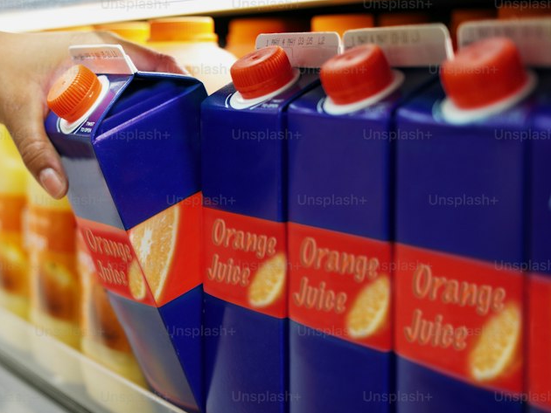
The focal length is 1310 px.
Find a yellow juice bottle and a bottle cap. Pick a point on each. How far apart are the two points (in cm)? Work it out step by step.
Yellow juice bottle: at (7, 228), depth ≈ 95.1 cm
Bottle cap: at (484, 73), depth ≈ 54.9 cm
Difference across the image ≈ 24.8 cm
Depth difference = 95.1 − 54.9 = 40.2 cm
Straight-line distance = √(difference across the image² + depth difference²) = √(24.8² + 40.2²) = 47.2 cm
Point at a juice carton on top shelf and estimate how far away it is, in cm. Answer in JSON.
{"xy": [465, 310], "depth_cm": 56.9}
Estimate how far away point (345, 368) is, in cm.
61.6
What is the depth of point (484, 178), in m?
0.56
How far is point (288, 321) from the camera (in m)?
0.65
